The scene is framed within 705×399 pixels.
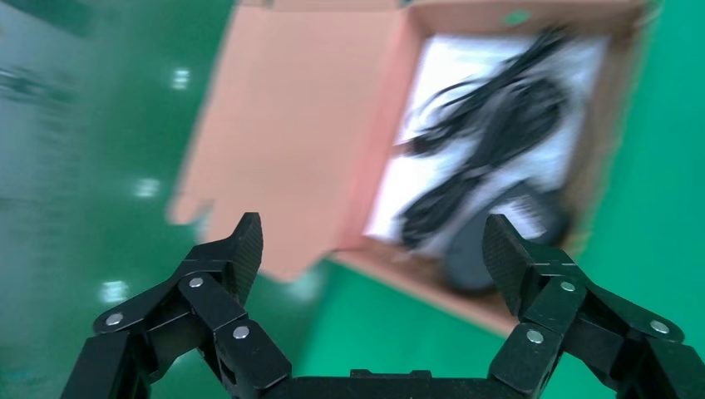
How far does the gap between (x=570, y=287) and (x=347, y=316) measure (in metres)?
0.257

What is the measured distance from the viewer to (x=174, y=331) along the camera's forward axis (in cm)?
10.1

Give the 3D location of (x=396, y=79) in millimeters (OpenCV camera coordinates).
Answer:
(38, -108, 314)

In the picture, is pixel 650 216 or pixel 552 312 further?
pixel 650 216

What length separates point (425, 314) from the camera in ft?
0.992

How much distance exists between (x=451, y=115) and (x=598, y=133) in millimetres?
108

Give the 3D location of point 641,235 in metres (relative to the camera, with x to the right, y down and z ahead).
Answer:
(0.189, 0.021, 0.235)

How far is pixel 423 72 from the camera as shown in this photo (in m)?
0.324

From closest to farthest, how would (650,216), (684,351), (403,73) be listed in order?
(684,351) → (650,216) → (403,73)

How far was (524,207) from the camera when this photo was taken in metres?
0.267

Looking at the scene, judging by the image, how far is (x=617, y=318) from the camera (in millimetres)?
96

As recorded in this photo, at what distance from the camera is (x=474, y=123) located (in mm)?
295

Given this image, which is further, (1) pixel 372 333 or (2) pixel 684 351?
(1) pixel 372 333

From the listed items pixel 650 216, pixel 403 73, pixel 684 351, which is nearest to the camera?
pixel 684 351

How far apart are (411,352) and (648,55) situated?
28.0 centimetres

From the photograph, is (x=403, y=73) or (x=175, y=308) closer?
(x=175, y=308)

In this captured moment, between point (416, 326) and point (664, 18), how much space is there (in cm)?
28.4

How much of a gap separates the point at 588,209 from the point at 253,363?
0.256 metres

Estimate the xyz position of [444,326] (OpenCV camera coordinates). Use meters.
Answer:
(0.074, 0.100, 0.294)

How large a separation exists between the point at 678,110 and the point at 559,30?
0.320 feet

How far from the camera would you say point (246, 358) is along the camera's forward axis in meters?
0.078

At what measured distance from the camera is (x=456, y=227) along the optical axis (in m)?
0.292

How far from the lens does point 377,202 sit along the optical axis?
33.5 centimetres
